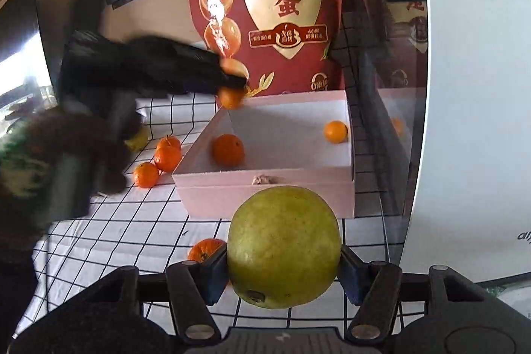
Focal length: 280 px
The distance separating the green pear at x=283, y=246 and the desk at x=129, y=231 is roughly 31.5 cm.
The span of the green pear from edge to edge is 4.7 cm.
